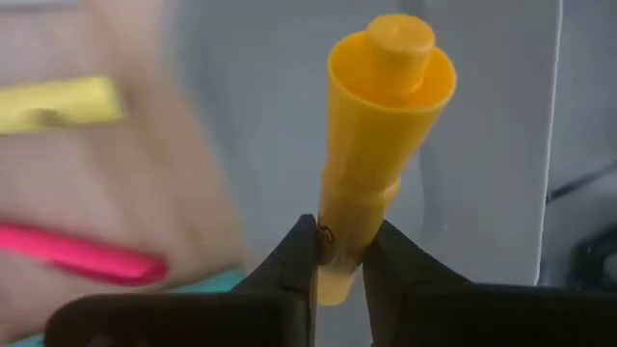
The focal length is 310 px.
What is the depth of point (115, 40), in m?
0.135
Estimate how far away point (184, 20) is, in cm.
14.3
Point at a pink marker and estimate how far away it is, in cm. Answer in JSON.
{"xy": [83, 253], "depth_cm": 15.1}
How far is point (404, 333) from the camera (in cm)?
6.2
